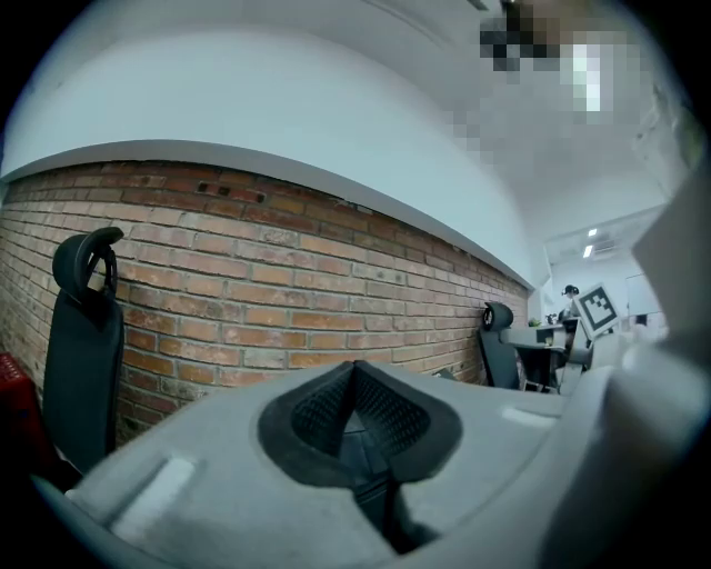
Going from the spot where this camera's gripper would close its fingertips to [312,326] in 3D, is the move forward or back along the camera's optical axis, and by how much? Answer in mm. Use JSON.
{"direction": "forward", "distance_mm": 361}

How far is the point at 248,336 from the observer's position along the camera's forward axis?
15.28 inches

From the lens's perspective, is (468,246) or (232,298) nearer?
(232,298)

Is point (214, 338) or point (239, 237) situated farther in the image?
point (239, 237)

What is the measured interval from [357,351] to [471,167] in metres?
1.408

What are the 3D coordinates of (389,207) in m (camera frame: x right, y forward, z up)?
(0.118, 0.555, 0.267)

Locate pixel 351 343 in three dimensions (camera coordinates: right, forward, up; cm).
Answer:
(-1.3, 51.8, -19.6)

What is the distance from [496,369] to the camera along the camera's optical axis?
0.693 metres

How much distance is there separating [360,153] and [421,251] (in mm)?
475

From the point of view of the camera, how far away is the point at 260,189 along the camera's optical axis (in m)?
0.447

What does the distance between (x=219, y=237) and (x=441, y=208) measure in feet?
2.593

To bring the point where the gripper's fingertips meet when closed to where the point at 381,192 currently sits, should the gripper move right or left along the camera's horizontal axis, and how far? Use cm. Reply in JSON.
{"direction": "right", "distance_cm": 7.3}

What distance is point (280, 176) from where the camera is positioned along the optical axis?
0.423 m

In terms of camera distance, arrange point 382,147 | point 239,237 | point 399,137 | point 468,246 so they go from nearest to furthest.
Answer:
point 239,237, point 382,147, point 399,137, point 468,246

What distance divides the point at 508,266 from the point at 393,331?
1.089 metres

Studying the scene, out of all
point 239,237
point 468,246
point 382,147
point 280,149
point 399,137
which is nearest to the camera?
point 280,149

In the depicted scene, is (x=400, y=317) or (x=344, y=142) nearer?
(x=344, y=142)

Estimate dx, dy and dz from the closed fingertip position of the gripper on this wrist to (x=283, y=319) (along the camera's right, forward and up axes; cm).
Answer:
(-20.7, 32.8, -4.8)

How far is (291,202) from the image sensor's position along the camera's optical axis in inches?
19.30

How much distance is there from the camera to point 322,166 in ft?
1.300

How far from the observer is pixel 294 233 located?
485 millimetres

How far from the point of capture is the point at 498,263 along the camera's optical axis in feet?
3.134

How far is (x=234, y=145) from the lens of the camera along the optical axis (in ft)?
0.964

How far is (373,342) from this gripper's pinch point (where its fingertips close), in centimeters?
47.3

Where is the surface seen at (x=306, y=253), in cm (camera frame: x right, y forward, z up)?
(-15.1, 49.3, 8.8)

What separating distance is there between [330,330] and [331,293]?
11.2 cm

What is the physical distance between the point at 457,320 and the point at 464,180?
0.812 meters
